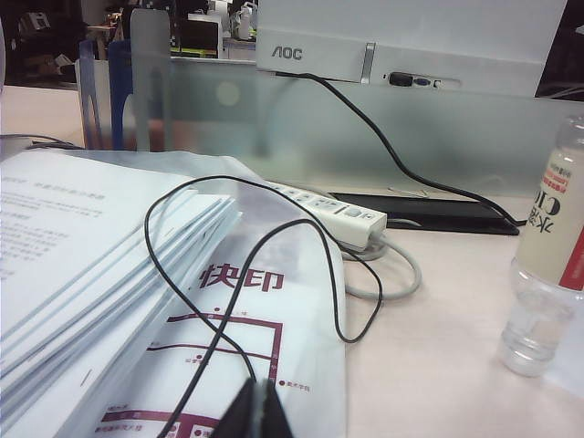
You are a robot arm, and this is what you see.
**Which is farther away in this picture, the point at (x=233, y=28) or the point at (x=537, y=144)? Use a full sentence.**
Of the point at (x=233, y=28) and the point at (x=537, y=144), the more remote from the camera is the point at (x=233, y=28).

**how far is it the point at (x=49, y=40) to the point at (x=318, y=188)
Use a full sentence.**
The point at (x=49, y=40) and the point at (x=318, y=188) are 4.276m apart.

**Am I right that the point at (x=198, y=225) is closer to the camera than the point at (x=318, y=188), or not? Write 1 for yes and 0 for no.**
1

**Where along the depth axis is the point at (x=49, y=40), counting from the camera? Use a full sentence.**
The distance between the camera and the point at (x=49, y=40) comes out to 3.849m.

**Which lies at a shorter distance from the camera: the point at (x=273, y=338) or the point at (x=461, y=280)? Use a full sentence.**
Of the point at (x=273, y=338) and the point at (x=461, y=280), nearest the camera position is the point at (x=273, y=338).

